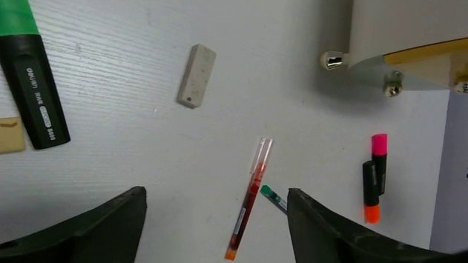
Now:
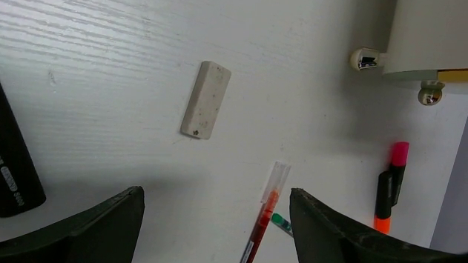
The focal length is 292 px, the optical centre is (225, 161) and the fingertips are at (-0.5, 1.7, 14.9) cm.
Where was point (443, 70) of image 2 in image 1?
[389, 54]
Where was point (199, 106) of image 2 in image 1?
[191, 78]
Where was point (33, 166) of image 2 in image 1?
[62, 112]
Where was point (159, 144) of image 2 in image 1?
[160, 109]
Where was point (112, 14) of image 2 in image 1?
[122, 5]
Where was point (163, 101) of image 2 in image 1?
[162, 74]
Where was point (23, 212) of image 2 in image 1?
[53, 146]
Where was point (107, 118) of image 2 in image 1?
[119, 83]
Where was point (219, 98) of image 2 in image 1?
[207, 73]
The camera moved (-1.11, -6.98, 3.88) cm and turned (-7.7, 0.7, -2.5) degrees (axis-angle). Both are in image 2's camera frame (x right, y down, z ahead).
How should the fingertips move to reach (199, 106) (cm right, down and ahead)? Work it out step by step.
In image 1: (191, 78)
Lens distortion: small
Without the rotation = (191, 78) rotated by (7.7, -0.7, 2.5) degrees = (190, 32)
Disparity in y = 32 - 106 = -74 px
Pixels from centre = 32 - 161 = -129 px
Depth = (focal length · move down - pixels from centre · move ahead) / disparity = (292 · (-6.98) - (-129) · 3.88) / (-74) = (-2038.16 - (-500.52)) / (-74) = -1537.64 / (-74) = 20.8 cm
Right of the camera = (x - centre x) · depth / focal length = (199 - 225) · 20.8 / 292 = -1.9 cm
Down from the camera = (y - centre y) · depth / focal length = (106 - 161) · 20.8 / 292 = -3.9 cm
From the fingertips = (right, down, depth) - fingertips = (-1.9, -3.9, 20.8) - (-0.5, 1.7, 14.9) = (-1.4, -5.6, 5.9) cm
Is that point where the fingertips would close? no
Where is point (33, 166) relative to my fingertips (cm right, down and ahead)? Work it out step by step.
In image 1: (62, 112)
Lens distortion: small
Without the rotation = (62, 112) rotated by (7.7, -0.7, 2.5) degrees = (55, 62)
Disparity in y = 62 - 166 = -104 px
Pixels from centre = 62 - 161 = -99 px
Depth = (focal length · move down - pixels from centre · move ahead) / disparity = (292 · (-6.98) - (-99) · 3.88) / (-104) = (-2038.16 - (-384.12)) / (-104) = -1654.04 / (-104) = 15.9 cm
Right of the camera ≈ -10.6 cm
Down from the camera ≈ 0.3 cm
From the fingertips = (right, down, depth) - fingertips = (-10.6, 0.3, 15.9) - (-0.5, 1.7, 14.9) = (-10.1, -1.4, 1.0) cm
Is that point where the fingertips would close? no
